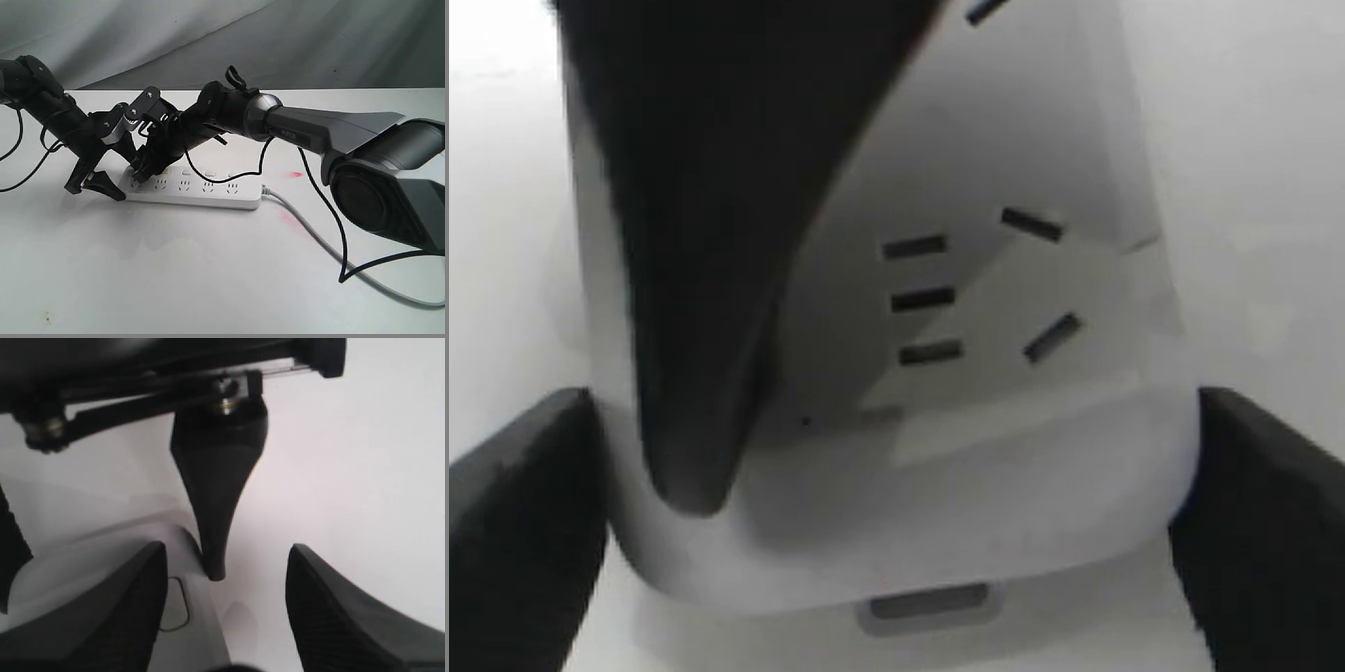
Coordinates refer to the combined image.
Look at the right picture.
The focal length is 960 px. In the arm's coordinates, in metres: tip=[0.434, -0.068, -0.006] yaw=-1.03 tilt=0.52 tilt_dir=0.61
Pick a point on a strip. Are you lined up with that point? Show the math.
Strip: pixel (1053, 337)
Where the gripper would land: (900, 498)
Offset right in the image: about 0.018 m
Offset up in the image: about 0.018 m
Image right, in the arm's axes = (cos(yaw), sin(yaw)) = (cos(-1.03), sin(-1.03)) = (0.515, -0.857)
Image up, in the arm's axes = (-sin(yaw), cos(yaw)) = (0.857, 0.515)
Move = offset right * image right + offset up * image up = 0.018 * (0.515, -0.857) + 0.018 * (0.857, 0.515) = (0.025, -0.006) m
Target = tip + move = (0.434, -0.068) + (0.025, -0.006) = (0.459, -0.074) m
Distance to move = sqrt(0.025^2 + (-0.006)^2) = 0.026 m
Lined up (within 0.02 m)? 0.026 >= 0.02, so no
